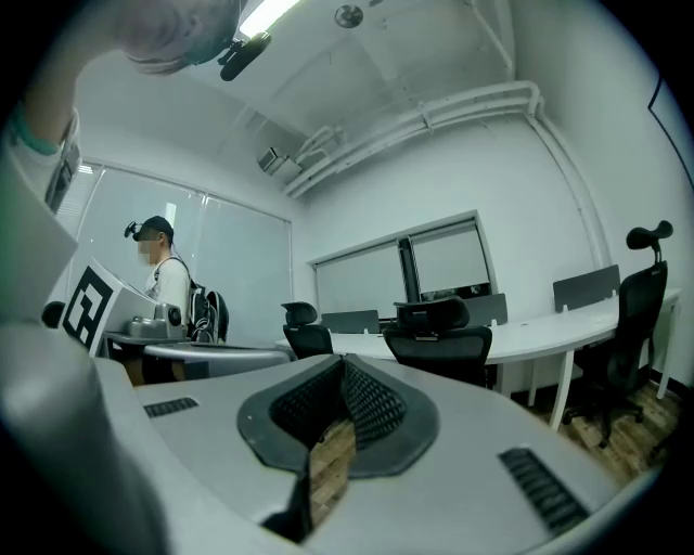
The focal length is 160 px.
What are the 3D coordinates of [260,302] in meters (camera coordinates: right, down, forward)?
(-0.964, 0.308, 1.716)

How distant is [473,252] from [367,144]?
160.7cm

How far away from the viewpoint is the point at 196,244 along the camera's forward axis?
125.5 cm

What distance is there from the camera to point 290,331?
1.165 metres

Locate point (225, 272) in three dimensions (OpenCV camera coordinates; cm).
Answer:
(-124.1, -3.1, 145.9)

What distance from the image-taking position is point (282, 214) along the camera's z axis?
7.035 feet

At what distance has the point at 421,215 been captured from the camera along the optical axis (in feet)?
4.810

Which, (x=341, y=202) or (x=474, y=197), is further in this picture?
(x=341, y=202)

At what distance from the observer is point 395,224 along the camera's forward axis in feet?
5.306

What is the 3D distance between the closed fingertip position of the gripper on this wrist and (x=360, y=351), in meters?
1.097

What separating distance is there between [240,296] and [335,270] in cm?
120.5

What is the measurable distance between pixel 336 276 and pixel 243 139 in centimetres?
240.9

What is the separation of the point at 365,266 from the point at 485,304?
4.179 ft

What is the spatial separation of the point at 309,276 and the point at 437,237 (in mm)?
1714

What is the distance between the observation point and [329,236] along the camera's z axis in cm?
214.5

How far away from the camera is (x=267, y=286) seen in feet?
5.975

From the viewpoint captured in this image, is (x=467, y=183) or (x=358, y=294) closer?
(x=467, y=183)

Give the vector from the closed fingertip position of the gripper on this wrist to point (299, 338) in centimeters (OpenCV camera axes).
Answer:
(-33.2, 40.7, 102.1)

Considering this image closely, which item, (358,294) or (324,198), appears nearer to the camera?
(358,294)

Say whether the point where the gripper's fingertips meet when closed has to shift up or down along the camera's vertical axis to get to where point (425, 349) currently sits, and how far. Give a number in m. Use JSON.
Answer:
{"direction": "down", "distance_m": 0.284}

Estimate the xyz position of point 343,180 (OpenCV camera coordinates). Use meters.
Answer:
(-0.046, -1.332, 2.109)

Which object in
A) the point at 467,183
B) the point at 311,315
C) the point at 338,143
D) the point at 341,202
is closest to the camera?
the point at 311,315

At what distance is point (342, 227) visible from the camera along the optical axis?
2031 millimetres

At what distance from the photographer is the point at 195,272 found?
1223mm

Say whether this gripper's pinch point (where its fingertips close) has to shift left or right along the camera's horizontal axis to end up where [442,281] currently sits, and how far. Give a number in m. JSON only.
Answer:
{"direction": "right", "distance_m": 0.949}

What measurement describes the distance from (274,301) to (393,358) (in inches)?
58.75

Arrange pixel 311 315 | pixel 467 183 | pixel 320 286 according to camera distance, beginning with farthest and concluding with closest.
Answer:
pixel 320 286 → pixel 467 183 → pixel 311 315
